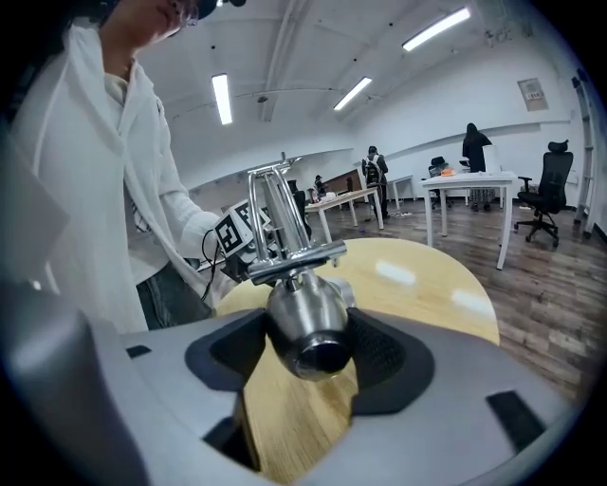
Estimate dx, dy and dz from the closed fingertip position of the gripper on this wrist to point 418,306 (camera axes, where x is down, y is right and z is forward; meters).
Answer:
(0.055, 0.190, 0.073)

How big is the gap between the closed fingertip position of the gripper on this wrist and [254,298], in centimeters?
30.3

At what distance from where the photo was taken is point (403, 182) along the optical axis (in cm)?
370.7

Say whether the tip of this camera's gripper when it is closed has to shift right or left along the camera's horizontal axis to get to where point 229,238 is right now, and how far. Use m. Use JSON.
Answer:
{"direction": "left", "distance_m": 0.113}

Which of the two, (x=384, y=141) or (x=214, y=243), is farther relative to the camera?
(x=384, y=141)

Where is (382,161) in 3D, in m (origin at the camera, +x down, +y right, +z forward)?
(-1.769, 1.822, 2.844)

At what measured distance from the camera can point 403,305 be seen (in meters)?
0.20

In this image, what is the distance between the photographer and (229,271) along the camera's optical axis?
0.868 feet

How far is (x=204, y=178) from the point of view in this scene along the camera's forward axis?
3.34 metres

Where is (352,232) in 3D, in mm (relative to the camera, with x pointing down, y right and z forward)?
(-127, 1007, 2893)

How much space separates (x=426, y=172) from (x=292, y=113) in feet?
14.18

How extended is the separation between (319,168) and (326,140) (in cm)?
199.3

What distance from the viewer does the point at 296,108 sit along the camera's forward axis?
3548 mm

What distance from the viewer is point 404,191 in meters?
3.80

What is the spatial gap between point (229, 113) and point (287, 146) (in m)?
2.18

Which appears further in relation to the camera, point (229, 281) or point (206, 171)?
point (206, 171)

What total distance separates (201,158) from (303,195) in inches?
139.36

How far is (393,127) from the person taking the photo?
3106 mm

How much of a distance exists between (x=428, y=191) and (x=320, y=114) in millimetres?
4584

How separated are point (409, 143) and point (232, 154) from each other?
16.120ft

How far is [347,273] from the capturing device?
1.127 ft

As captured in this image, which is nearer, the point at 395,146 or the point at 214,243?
the point at 214,243

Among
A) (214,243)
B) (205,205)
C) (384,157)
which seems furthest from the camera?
(205,205)

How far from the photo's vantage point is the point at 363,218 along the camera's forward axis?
3.54 m

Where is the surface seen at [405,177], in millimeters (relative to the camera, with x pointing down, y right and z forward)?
(-1712, 2840, 3338)

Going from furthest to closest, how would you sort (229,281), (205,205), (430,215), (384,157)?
(205,205) → (384,157) → (229,281) → (430,215)

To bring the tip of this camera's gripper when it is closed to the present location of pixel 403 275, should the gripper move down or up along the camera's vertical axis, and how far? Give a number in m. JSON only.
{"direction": "down", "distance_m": 0.026}
